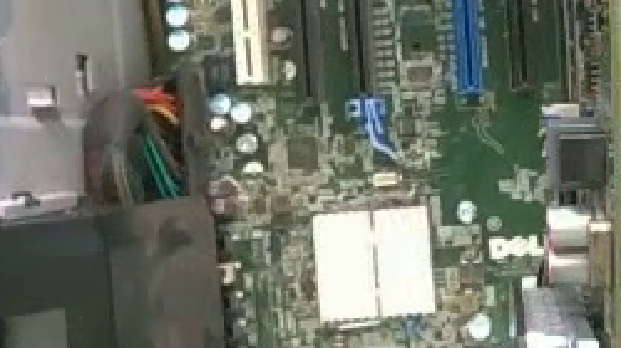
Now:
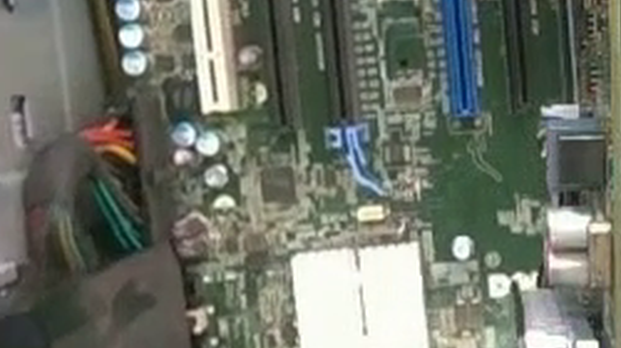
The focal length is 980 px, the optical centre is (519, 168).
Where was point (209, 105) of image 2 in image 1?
[244, 77]
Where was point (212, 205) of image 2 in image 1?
[242, 169]
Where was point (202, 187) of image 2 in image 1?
[234, 153]
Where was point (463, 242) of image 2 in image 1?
[467, 207]
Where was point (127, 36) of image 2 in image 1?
[174, 16]
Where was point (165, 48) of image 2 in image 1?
[206, 29]
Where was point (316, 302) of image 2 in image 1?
[333, 258]
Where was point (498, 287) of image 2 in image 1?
[498, 248]
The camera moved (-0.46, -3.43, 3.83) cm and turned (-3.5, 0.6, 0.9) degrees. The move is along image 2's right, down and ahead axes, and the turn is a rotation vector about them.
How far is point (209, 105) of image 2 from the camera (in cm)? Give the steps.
In image 1: (244, 77)
Lens distortion: small
With the camera's turn undone = (244, 77) rotated by (3.5, -0.6, -0.9) degrees = (229, 20)
Disparity in y = 20 - 105 = -85 px
Pixels from centre = 20 - 168 = -148 px
Depth = (focal length × move down - pixels from centre × move ahead) / disparity = (980 × (-3.43) - (-148) × 3.83) / (-85) = (-3361.4 - (-566.84)) / (-85) = -2794.56 / (-85) = 32.9 cm
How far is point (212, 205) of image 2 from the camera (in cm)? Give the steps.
In image 1: (242, 169)
Lens distortion: small
With the camera's turn undone = (242, 169) rotated by (3.5, -0.6, -0.9) degrees = (230, 113)
Disparity in y = 113 - 205 = -92 px
Pixels from centre = 113 - 168 = -55 px
Depth = (focal length × move down - pixels from centre × move ahead) / disparity = (980 × (-3.43) - (-55) × 3.83) / (-92) = (-3361.4 - (-210.65)) / (-92) = -3150.75 / (-92) = 34.2 cm
